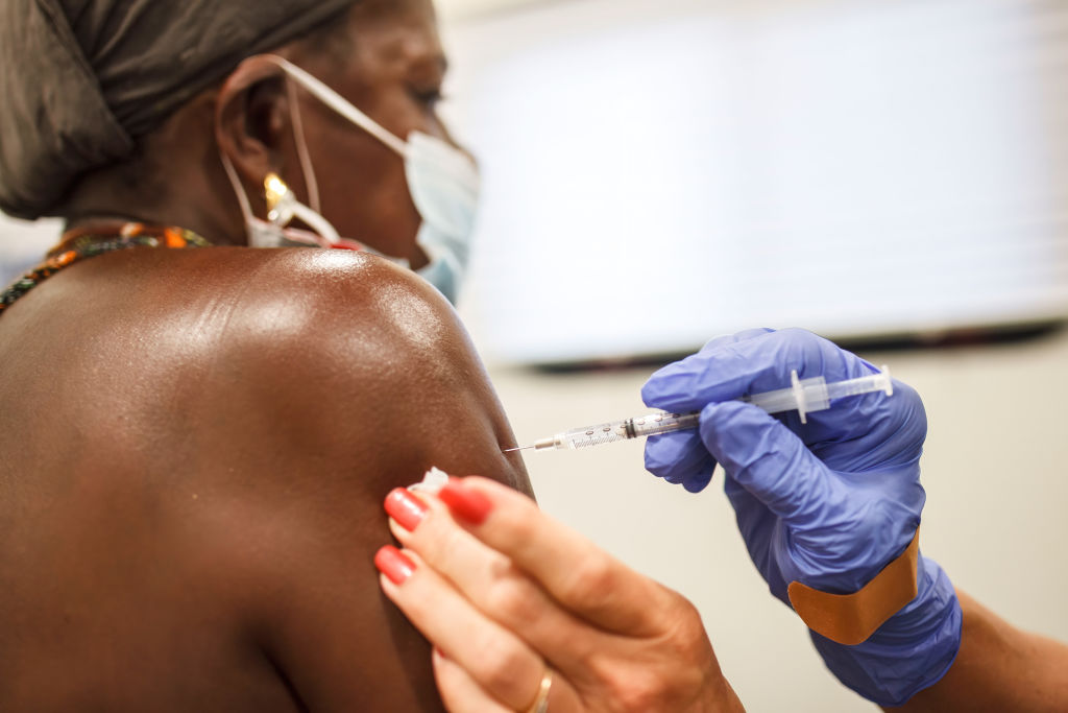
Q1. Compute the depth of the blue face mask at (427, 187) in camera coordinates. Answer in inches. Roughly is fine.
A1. 21 in.

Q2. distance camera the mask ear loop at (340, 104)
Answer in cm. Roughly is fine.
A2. 47 cm.

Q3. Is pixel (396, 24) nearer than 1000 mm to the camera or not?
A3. Yes.

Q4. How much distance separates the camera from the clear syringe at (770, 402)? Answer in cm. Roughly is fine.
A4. 36 cm.

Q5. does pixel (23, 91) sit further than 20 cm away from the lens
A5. Yes.

